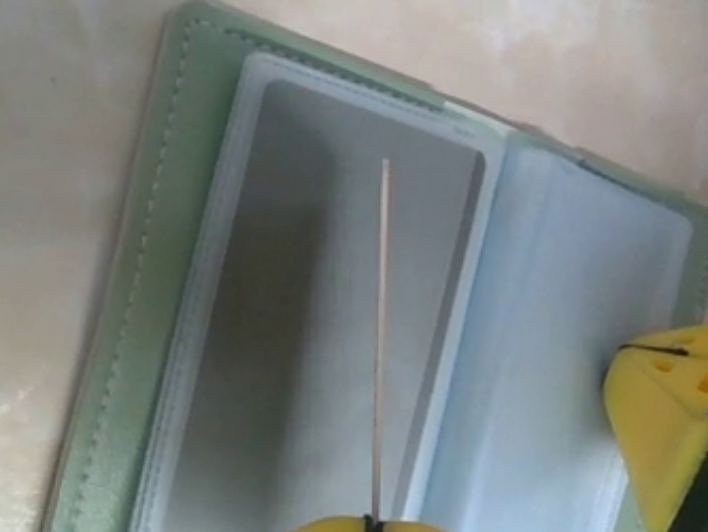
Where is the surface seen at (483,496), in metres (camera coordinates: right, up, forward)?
(0.029, -0.051, 0.184)

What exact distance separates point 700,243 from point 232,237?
13.6 cm

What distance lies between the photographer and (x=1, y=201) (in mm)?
129

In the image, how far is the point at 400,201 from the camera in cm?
16.3

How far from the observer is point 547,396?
191 mm

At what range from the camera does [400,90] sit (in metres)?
0.166

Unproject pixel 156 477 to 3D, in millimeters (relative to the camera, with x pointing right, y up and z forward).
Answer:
(-34, -36, 144)

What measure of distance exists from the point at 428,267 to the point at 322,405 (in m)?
0.035

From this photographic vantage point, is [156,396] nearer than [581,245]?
Yes

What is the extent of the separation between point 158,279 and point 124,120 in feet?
0.089

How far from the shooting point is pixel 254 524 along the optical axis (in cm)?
15.4

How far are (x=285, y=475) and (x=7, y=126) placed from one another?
0.078m

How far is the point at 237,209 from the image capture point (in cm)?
14.6

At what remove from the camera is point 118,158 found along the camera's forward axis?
138 mm

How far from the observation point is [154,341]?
0.469ft

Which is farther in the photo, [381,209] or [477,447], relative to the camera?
[477,447]

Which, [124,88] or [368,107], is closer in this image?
[124,88]

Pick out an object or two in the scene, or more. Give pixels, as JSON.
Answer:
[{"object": "yellow-gold credit card", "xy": [383, 341]}]
